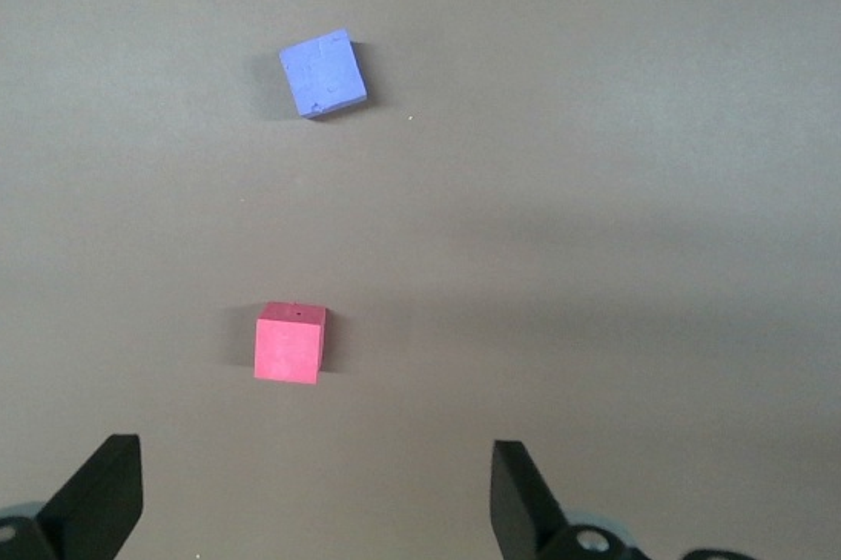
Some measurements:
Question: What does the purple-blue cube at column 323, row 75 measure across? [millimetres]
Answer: 62 mm

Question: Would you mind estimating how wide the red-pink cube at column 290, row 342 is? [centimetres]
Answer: 6 cm

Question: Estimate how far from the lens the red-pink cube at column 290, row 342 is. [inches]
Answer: 22 in

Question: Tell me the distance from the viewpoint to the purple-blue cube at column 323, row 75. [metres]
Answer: 0.51 m

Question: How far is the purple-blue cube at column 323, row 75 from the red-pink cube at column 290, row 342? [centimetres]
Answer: 24 cm

